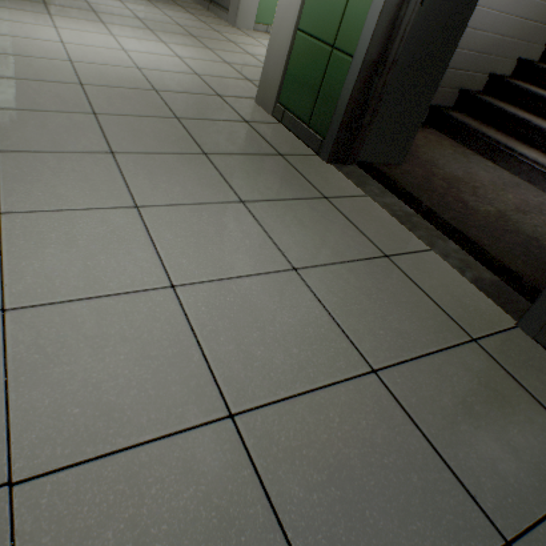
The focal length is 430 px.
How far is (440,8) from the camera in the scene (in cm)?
226

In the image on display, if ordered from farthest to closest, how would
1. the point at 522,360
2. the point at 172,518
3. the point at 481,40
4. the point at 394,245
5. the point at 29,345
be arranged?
the point at 481,40 > the point at 394,245 > the point at 522,360 > the point at 29,345 > the point at 172,518

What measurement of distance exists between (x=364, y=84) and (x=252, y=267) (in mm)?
1411

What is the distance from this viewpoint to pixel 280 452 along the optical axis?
43.3 inches

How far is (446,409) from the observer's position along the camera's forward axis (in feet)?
4.45

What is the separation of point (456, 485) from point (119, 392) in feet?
2.92

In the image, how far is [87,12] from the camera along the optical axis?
14.1ft

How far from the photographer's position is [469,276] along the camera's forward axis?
2004mm

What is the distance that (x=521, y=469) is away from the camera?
1.26m

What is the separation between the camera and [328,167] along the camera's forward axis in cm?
259

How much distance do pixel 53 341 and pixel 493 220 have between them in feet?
7.97

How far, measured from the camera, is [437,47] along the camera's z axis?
2407 millimetres

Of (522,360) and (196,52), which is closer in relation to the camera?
(522,360)

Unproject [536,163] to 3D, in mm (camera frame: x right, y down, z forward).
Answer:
(1952, -833, 3223)

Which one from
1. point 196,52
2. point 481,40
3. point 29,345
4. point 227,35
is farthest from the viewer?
point 227,35

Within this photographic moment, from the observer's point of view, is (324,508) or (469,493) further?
(469,493)

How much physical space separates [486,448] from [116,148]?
1.97 metres

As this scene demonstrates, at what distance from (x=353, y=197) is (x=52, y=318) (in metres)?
1.66

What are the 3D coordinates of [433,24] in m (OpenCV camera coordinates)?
(0.89, -1.39, 2.31)

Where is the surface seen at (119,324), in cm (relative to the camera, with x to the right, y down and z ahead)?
(-46, 15, 126)

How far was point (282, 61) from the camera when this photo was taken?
287 cm

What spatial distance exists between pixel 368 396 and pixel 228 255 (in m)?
0.71
